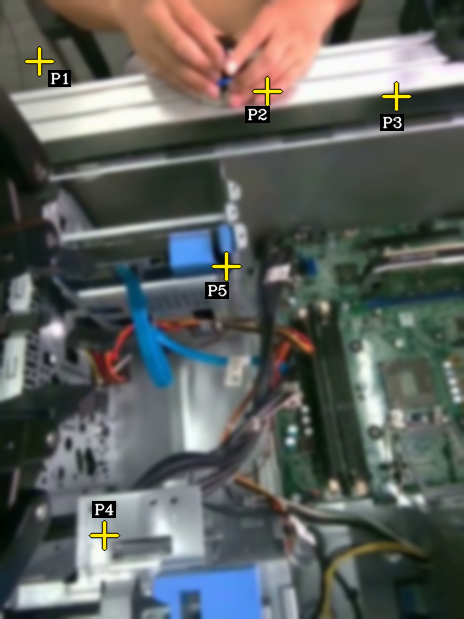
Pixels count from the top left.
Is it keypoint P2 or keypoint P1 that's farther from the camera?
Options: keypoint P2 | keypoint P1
keypoint P1
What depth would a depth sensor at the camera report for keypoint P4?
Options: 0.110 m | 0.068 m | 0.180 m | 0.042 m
0.180 m
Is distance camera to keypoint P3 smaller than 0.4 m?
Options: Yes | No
Yes
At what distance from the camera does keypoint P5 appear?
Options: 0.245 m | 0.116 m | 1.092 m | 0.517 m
0.245 m
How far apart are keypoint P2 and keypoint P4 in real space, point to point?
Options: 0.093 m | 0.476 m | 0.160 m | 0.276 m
0.476 m
